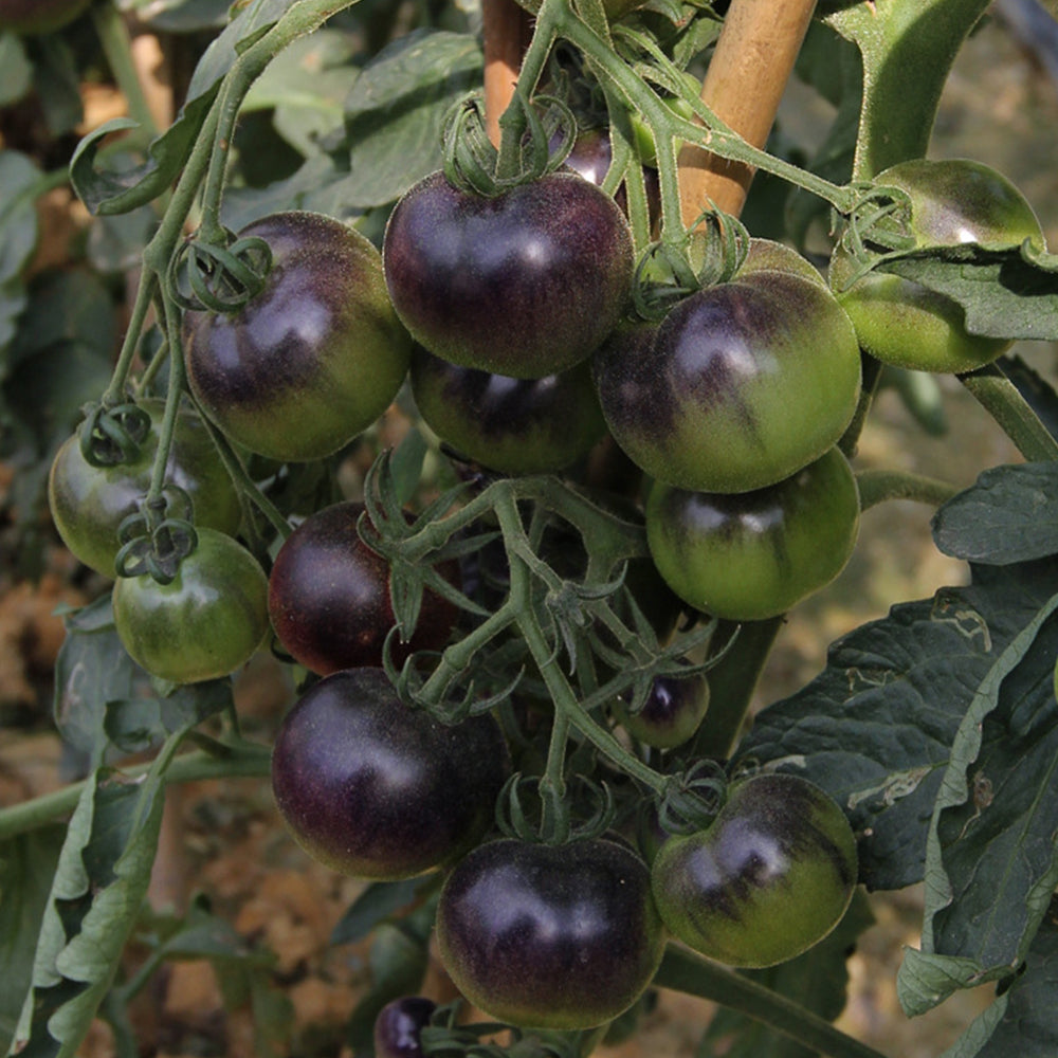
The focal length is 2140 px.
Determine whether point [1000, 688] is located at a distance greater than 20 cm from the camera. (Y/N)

Y.

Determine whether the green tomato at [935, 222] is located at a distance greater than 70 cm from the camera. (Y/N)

N.

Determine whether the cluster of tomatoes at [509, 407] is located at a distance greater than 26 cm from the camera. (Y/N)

Y.

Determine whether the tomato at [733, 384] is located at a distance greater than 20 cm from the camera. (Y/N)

Y.

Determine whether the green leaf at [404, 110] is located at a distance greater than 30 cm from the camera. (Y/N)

Y.

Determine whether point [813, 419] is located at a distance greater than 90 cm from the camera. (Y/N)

N.

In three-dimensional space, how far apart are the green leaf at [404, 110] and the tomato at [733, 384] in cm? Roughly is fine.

Approximately 18 cm.

